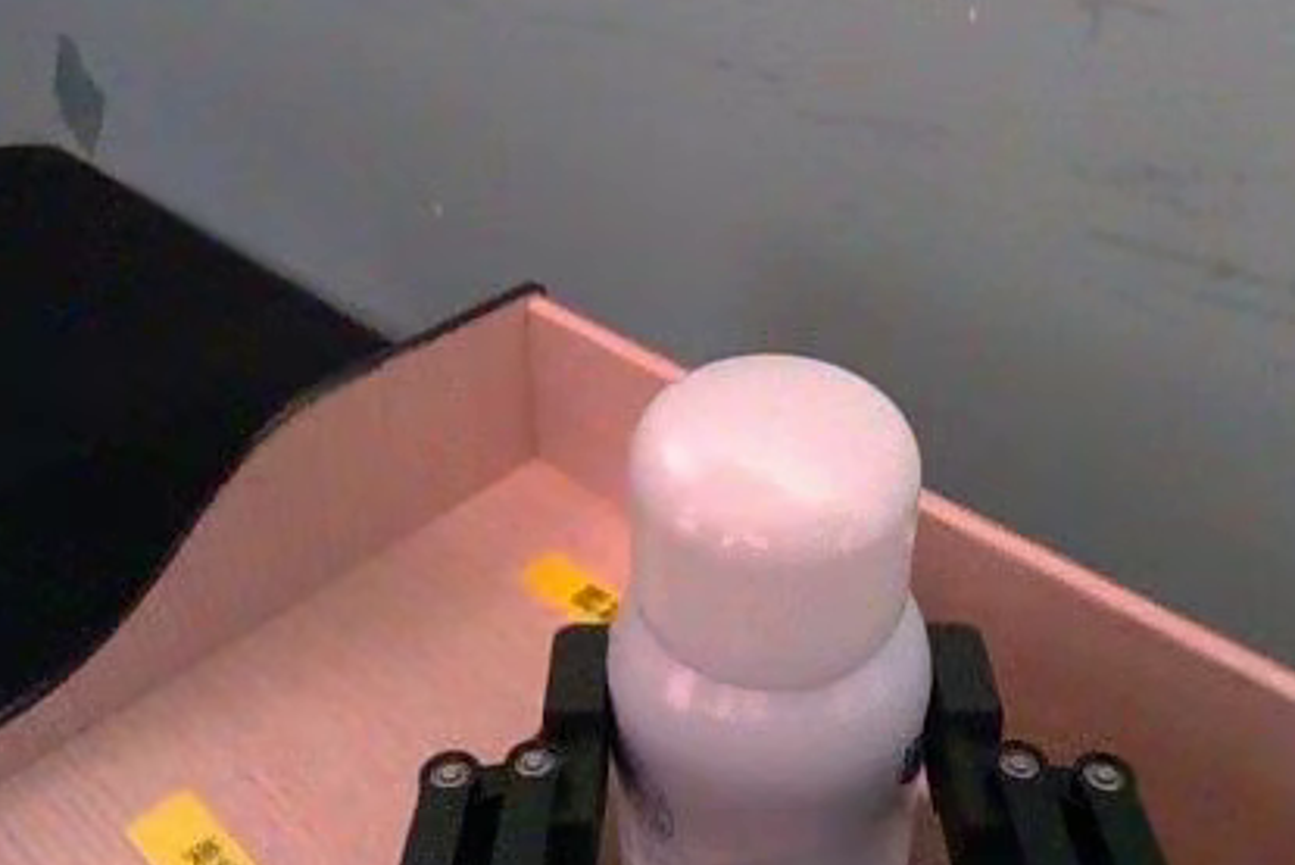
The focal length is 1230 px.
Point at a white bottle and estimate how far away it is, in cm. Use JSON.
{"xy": [769, 672], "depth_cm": 13.6}
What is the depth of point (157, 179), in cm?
69.4
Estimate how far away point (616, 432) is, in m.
0.33
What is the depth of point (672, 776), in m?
0.14
